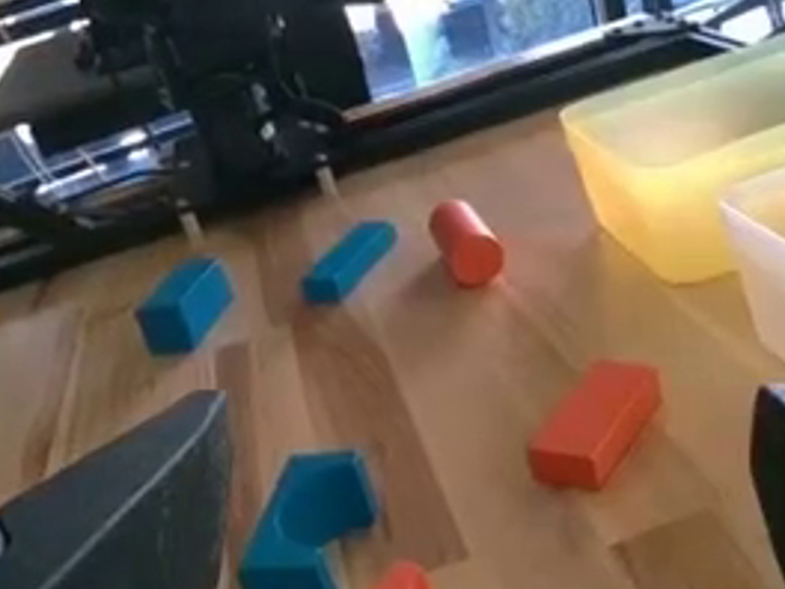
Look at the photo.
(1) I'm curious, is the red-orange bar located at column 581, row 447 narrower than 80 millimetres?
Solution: Yes.
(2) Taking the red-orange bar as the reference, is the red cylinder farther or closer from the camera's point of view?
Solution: Farther.
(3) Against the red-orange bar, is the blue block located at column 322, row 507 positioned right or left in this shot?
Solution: Left.
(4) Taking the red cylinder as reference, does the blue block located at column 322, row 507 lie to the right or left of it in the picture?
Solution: Left.
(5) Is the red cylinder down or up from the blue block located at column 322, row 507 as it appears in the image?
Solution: Up.
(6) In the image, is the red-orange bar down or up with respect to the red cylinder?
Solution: Down.
